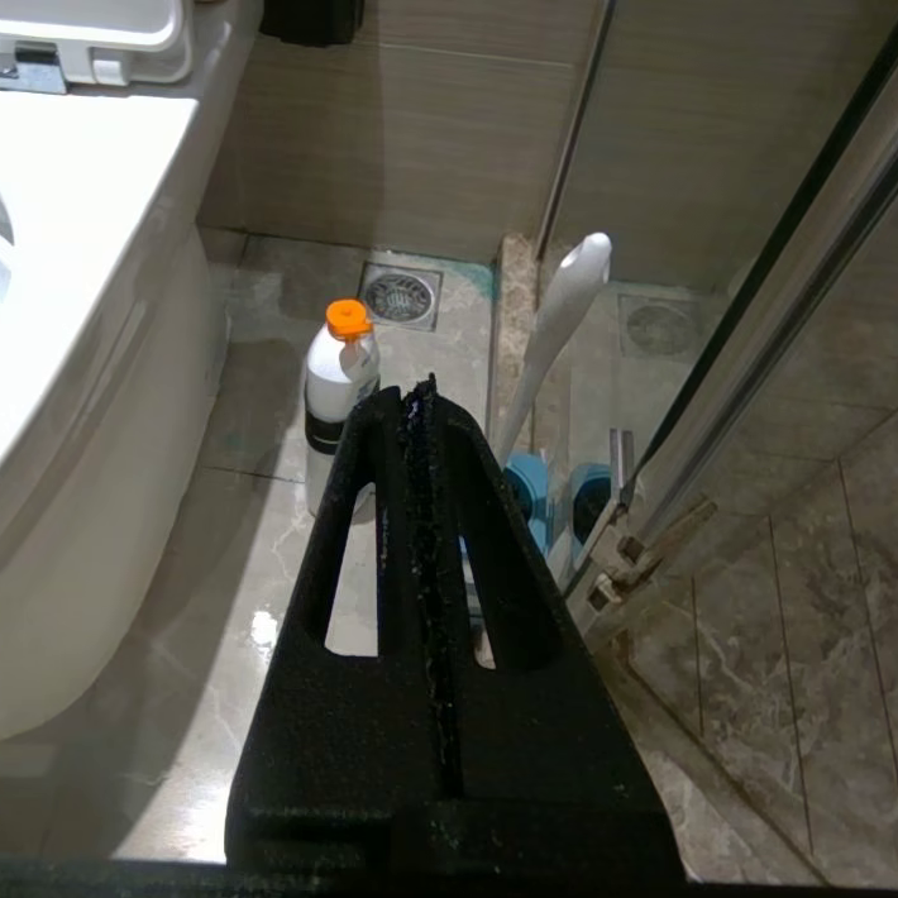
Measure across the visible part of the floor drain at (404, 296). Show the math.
True size ≈ 9.0 cm
Endpoints: (361, 291), (435, 301)
Size in pixels = √((435 − 361)² + (301 − 291)²) = 75 px
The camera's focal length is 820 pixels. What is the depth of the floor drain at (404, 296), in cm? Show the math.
Depth = focal length × true size ÷ size in pixels = 820 × 9.0 ÷ 75 = 98.4 cm
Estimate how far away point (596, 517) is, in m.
0.51
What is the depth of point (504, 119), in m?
0.86
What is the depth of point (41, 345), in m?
0.43
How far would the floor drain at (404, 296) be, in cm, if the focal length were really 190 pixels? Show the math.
Depth = focal length × true size ÷ size in pixels = 190 × 9.0 ÷ 75 = 22.8 cm
